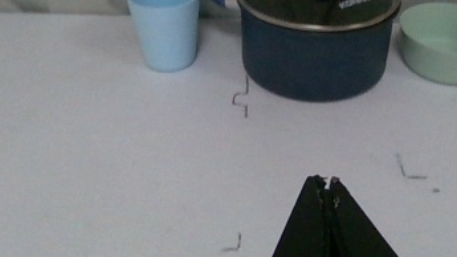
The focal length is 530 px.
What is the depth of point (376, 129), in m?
0.513
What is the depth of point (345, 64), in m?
0.511
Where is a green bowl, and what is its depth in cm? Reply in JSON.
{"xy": [455, 58], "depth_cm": 54.5}
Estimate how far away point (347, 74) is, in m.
0.522
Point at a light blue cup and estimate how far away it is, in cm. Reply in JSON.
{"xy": [172, 12], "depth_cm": 52.9}
